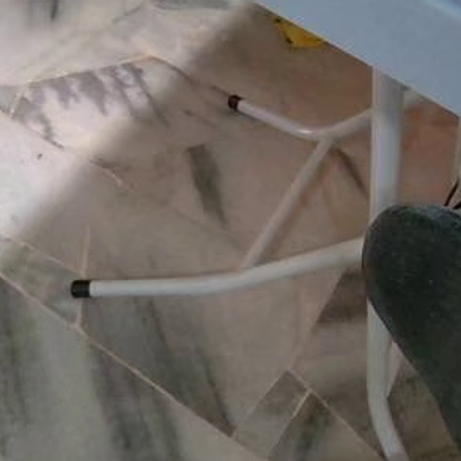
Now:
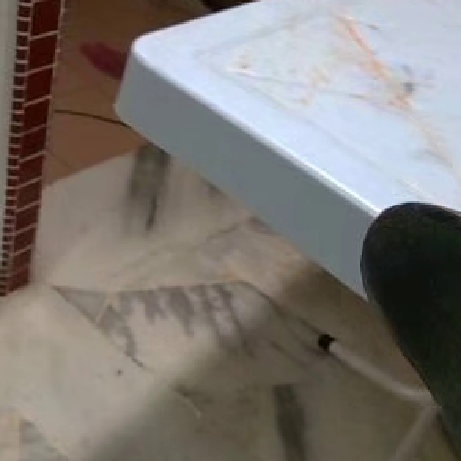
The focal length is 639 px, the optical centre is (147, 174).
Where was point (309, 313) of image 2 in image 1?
[218, 79]
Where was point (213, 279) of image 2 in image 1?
[122, 59]
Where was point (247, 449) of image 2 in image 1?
[167, 204]
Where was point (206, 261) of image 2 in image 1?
[115, 43]
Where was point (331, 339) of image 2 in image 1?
[239, 98]
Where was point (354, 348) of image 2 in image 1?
[262, 103]
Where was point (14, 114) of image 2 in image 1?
out of view
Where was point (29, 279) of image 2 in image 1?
out of view
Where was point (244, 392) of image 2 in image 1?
[161, 156]
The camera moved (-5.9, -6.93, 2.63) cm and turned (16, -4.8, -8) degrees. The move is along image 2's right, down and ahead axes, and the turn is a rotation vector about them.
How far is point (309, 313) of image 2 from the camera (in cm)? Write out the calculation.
Same point in image 1: (218, 79)
Lens distortion: small
Without the rotation = (218, 79) rotated by (-16, 4.8, 8) degrees = (273, 273)
Shift in y = 273 − 313 = -40 px
Pixels from centre = 273 − 174 = 99 px
Depth = (focal length × move down − pixels from centre × move ahead) ÷ shift = (639 × (-6.93) − 99 × 2.63) ÷ (-40) = (-4428.27 − 260.37) ÷ (-40) = -4688.64 ÷ (-40) = 117.2 cm
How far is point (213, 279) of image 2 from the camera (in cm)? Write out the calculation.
Same point in image 1: (122, 59)
Lens distortion: small
Without the rotation = (122, 59) rotated by (-16, 4.8, 8) degrees = (179, 240)
Shift in y = 240 − 279 = -39 px
Pixels from centre = 240 − 174 = 66 px
Depth = (focal length × move down − pixels from centre × move ahead) ÷ shift = (639 × (-6.93) − 66 × 2.63) ÷ (-39) = (-4428.27 − 173.58) ÷ (-39) = -4601.85 ÷ (-39) = 118.0 cm
